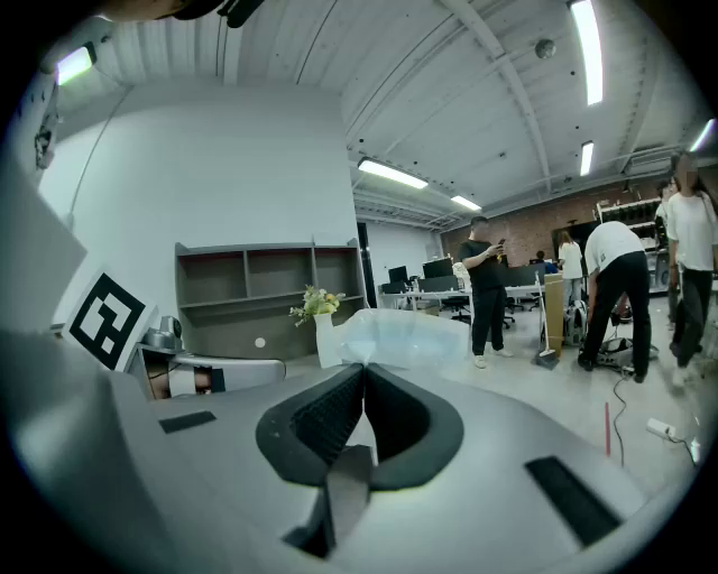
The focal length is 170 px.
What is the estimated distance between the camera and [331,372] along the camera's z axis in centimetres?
9.5

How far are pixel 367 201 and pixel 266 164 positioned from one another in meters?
2.882

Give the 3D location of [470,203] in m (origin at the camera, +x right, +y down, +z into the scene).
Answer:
(2.515, -1.857, 3.299)

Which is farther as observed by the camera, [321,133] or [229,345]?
[321,133]

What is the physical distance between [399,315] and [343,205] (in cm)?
110.3

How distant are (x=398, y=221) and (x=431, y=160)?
90.55 inches

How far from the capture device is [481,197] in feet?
11.868

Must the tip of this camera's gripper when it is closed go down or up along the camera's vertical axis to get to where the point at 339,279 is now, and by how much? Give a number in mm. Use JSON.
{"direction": "up", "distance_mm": 77}

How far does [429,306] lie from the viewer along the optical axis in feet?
10.967

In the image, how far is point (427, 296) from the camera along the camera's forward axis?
3036 mm

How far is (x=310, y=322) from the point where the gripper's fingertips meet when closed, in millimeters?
849

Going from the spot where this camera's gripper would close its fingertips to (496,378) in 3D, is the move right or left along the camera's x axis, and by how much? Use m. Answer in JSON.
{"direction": "right", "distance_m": 1.315}

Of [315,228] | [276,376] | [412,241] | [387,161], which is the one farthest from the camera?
[412,241]

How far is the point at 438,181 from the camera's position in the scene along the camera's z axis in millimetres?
2998

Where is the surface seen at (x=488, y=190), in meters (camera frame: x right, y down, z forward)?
(3.043, -2.252, 3.187)

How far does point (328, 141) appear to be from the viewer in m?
1.048

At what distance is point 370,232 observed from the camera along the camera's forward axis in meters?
4.534

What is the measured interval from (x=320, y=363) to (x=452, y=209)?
516.4 cm

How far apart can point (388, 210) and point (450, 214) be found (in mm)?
1831

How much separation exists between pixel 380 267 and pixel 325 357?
400.5cm

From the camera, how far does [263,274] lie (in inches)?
30.99

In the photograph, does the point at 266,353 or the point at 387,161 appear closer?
the point at 266,353

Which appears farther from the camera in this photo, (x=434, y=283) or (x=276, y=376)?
(x=434, y=283)

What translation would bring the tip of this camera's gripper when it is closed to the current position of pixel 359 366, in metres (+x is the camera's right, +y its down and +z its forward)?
(0.006, 0.002, -0.001)

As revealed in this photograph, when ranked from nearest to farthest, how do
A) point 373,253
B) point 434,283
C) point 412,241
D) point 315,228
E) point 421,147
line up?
point 315,228 → point 421,147 → point 434,283 → point 373,253 → point 412,241

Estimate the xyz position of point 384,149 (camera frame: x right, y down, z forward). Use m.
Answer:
(0.329, -1.968, 2.086)

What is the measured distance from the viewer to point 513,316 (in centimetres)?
276.4
